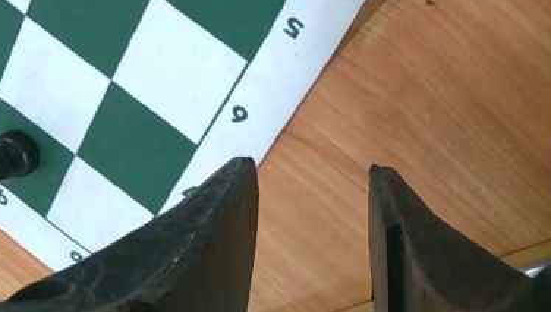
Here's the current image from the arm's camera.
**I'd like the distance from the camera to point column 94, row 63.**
Its depth is about 21.5 centimetres.

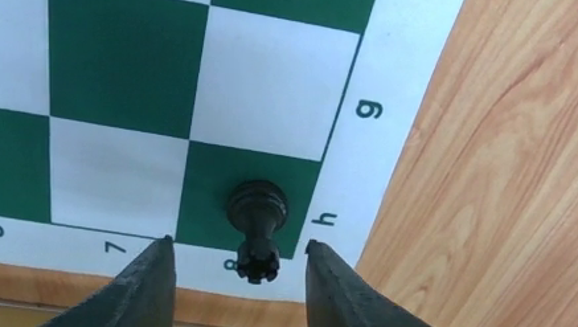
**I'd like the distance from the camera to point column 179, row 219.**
Its depth is about 16.7 centimetres.

